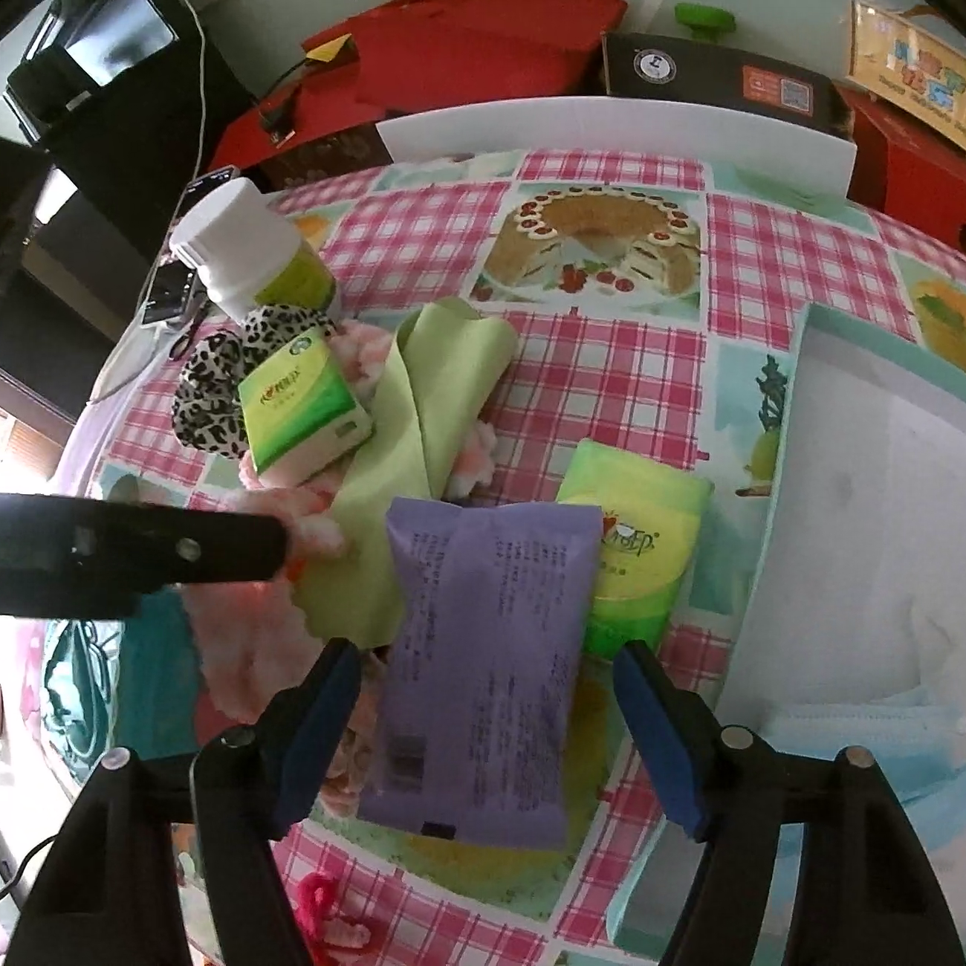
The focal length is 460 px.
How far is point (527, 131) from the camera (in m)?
0.267
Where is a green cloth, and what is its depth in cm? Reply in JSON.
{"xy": [447, 357], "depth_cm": 16.9}
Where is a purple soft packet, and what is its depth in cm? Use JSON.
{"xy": [497, 588], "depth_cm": 11.3}
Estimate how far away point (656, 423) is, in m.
0.165
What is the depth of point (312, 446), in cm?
15.9
